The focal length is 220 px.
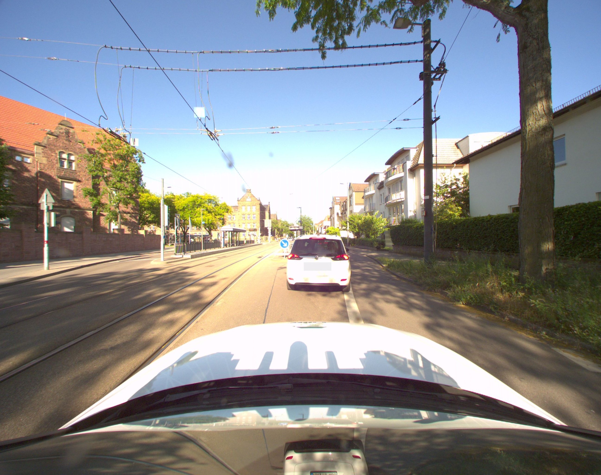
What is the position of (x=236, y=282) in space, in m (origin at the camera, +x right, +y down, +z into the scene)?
(-2.30, 1.56, 7.62)

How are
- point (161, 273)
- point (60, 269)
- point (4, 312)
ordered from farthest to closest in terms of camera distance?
point (60, 269), point (161, 273), point (4, 312)

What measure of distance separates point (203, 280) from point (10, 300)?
4.79 m

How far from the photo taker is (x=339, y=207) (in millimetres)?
66937

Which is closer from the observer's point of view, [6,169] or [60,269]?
[60,269]

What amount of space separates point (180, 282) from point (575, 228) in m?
12.5

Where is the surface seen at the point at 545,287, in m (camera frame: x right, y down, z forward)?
(4.58, 0.96, 4.27)

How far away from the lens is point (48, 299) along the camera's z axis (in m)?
6.05

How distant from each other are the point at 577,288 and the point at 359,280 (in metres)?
5.10

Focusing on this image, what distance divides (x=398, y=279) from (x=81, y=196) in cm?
4277

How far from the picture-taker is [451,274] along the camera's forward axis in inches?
230

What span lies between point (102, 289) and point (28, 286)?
3123 mm

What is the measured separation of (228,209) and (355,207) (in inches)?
1264

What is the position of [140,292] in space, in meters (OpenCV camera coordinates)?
(-4.90, 1.65, 6.70)

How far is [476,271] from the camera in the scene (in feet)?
18.2

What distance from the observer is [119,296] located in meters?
6.14

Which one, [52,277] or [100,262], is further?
[100,262]

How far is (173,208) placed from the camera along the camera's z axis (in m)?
52.9

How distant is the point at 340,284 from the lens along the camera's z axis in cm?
612

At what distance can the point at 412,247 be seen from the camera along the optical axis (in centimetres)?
1597

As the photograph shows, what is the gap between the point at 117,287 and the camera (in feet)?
24.5

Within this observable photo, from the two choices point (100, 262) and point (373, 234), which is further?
point (373, 234)

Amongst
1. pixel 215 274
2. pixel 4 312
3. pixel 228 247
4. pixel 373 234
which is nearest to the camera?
pixel 4 312
